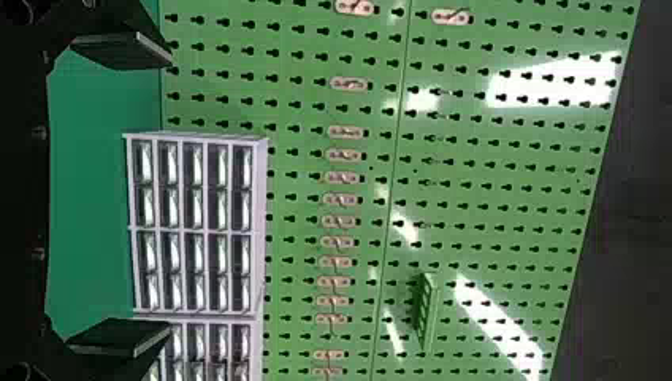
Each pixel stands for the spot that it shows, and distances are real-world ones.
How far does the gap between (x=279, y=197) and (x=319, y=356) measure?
41.7cm

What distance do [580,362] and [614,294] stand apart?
231 mm

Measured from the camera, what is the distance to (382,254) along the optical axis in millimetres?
806

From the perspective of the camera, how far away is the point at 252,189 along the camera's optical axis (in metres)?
0.60

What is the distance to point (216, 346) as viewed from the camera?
65.4 cm

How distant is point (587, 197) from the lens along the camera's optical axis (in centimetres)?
81.2

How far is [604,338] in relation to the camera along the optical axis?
995 mm

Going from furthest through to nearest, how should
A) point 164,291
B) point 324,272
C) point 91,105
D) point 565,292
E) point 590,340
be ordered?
1. point 590,340
2. point 565,292
3. point 324,272
4. point 164,291
5. point 91,105

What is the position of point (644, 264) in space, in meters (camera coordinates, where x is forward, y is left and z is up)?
(0.944, -0.859, -0.198)

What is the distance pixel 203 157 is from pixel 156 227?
0.15m

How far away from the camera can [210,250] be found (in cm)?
61.9

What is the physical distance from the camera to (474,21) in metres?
0.71

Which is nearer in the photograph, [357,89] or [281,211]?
[357,89]

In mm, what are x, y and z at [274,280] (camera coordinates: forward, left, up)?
(802, 142, -204)

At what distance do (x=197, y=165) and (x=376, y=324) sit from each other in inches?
22.33

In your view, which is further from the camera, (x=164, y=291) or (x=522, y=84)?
(x=522, y=84)

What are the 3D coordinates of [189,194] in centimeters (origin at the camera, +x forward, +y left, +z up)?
(59.7, 25.6, -0.3)

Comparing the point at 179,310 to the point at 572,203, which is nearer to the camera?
the point at 179,310

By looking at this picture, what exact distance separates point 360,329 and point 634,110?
0.87m

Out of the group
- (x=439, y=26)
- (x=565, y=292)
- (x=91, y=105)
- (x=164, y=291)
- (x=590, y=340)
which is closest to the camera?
(x=91, y=105)

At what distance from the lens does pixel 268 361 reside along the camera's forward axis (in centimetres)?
84.7

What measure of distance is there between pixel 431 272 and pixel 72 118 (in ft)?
2.46

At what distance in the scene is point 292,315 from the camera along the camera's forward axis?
0.82m
